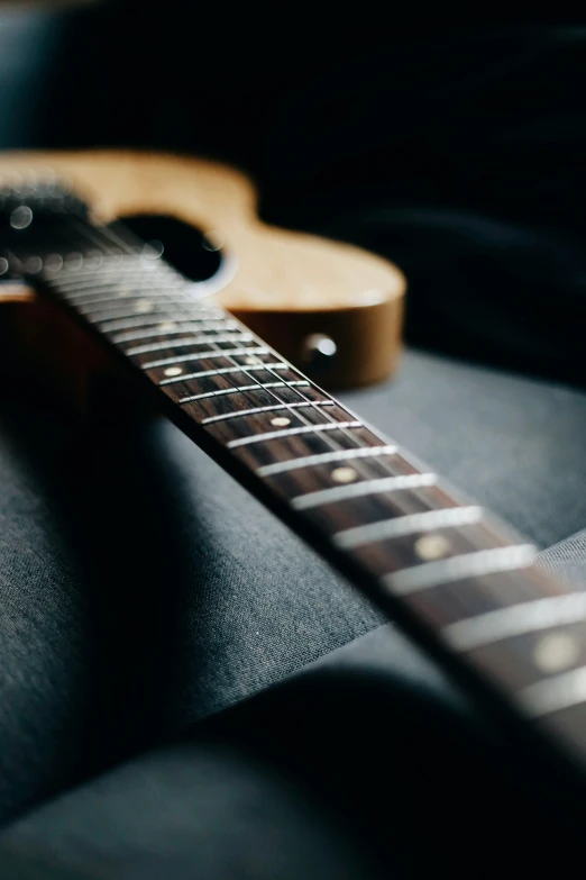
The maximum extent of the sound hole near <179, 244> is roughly 9 cm.
